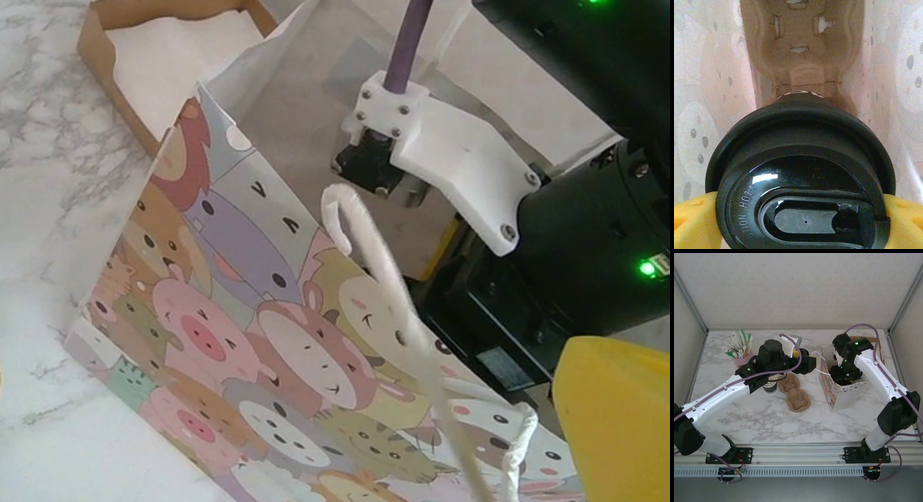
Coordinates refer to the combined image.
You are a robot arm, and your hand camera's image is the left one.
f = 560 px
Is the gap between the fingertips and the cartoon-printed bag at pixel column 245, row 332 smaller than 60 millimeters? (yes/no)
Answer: No
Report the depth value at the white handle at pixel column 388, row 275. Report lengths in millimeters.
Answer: 172 millimeters
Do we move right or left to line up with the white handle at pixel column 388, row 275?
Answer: Right
